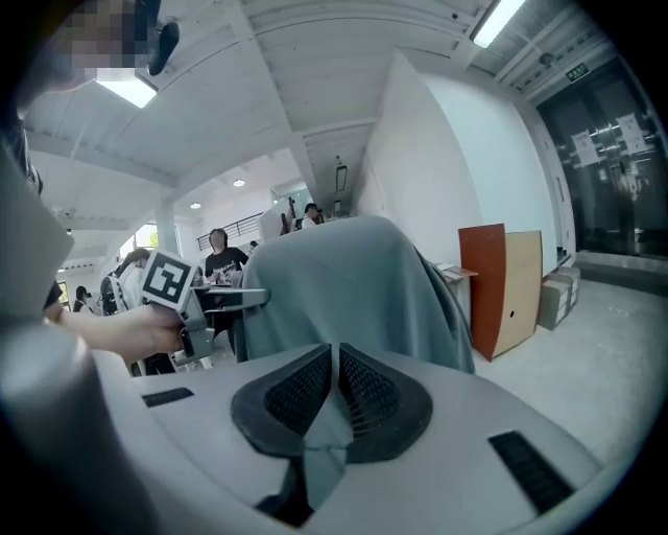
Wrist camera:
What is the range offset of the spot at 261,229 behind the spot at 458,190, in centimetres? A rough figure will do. 286
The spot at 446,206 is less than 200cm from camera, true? Yep
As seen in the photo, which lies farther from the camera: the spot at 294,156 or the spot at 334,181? spot at 334,181
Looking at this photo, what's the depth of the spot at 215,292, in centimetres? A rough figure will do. 21
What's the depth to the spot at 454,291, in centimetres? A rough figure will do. 102
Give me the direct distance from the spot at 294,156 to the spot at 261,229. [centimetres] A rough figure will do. 224
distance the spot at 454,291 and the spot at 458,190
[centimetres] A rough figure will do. 80
